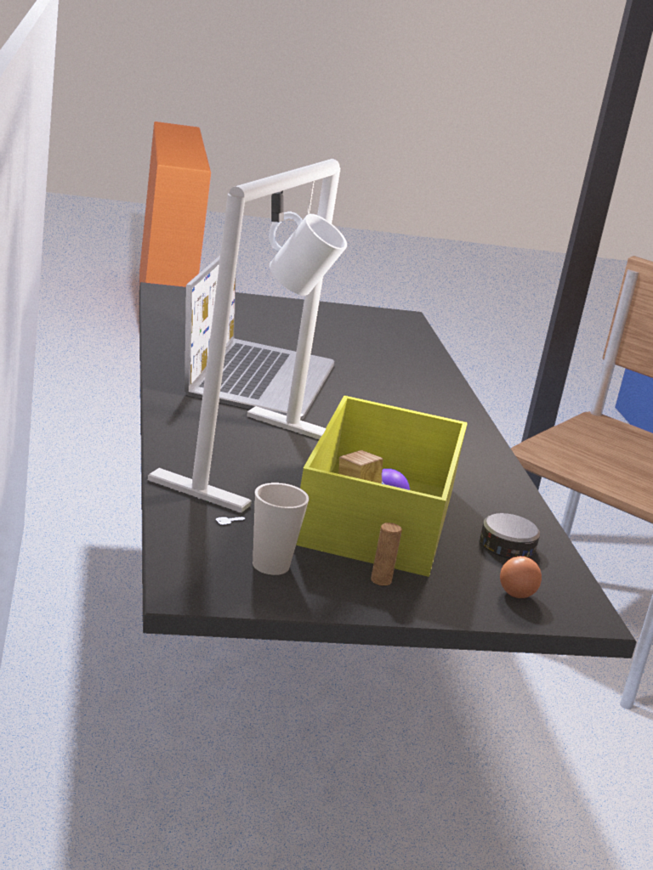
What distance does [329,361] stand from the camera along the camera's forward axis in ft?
7.954

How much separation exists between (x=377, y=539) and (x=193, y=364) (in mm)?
622

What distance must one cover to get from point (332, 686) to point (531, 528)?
2.895 feet

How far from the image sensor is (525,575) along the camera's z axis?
1669 mm

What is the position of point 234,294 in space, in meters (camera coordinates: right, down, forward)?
(-0.181, -0.276, 2.415)

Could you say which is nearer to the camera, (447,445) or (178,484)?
(178,484)

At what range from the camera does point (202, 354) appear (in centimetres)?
223.5

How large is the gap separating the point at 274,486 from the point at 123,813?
79.5cm

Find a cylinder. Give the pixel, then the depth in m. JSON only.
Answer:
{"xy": [386, 554], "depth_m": 1.653}

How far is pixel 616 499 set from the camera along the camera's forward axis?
2546mm

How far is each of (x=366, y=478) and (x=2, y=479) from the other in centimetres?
64.9

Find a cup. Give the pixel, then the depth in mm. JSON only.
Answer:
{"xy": [276, 526], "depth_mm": 1617}

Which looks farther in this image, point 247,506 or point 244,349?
point 244,349

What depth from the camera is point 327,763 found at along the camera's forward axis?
91.87 inches

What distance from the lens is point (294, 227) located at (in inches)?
239.47

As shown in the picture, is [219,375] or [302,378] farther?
[302,378]

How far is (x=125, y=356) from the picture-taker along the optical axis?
4116 mm

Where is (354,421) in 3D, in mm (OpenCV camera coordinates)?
(46, -21, 1974)

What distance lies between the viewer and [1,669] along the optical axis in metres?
2.442
